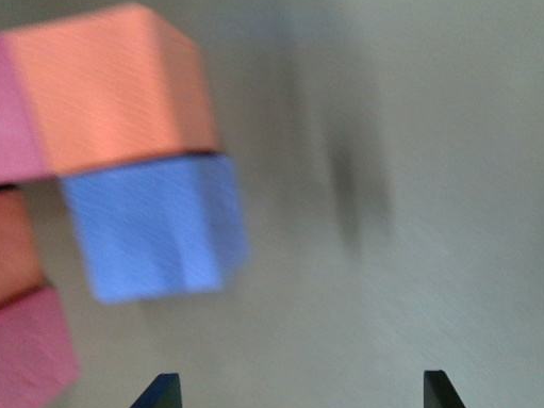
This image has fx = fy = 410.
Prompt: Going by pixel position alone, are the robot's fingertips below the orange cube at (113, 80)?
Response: yes

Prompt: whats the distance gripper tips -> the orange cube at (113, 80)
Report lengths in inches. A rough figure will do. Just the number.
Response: 6

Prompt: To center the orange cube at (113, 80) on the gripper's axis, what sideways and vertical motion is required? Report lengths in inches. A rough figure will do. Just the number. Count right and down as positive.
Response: -3, -5

